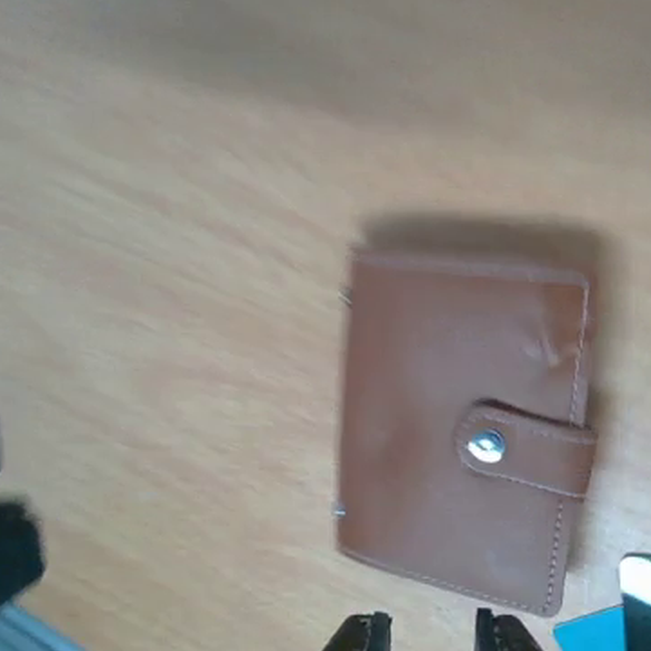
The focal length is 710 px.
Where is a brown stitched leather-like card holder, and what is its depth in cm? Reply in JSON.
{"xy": [465, 440], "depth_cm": 21.4}
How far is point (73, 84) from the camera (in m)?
0.266
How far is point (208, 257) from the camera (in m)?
0.258
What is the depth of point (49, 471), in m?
0.321
